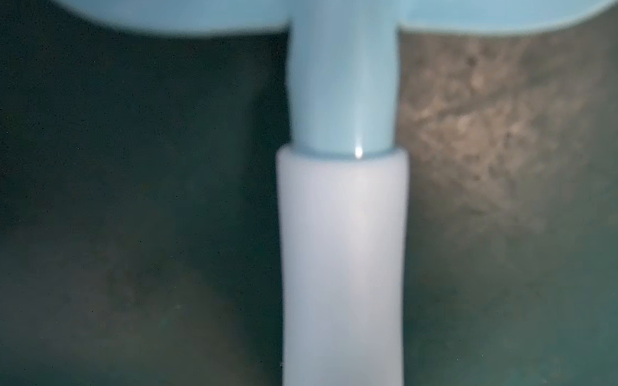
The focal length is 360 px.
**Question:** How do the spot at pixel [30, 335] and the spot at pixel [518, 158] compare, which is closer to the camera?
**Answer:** The spot at pixel [518, 158]

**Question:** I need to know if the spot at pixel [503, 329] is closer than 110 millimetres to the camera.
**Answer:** Yes

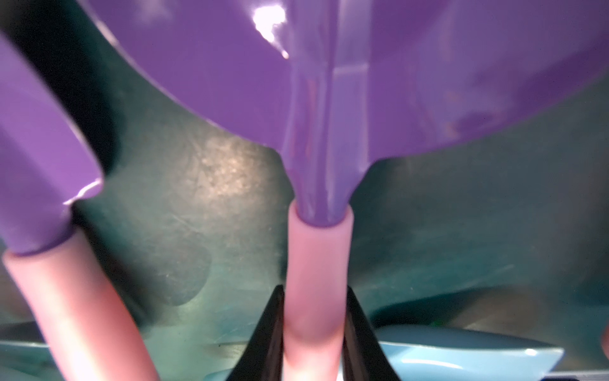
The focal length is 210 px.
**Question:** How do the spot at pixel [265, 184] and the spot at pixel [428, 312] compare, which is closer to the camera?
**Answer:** The spot at pixel [265, 184]

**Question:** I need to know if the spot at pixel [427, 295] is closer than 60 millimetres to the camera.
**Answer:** No

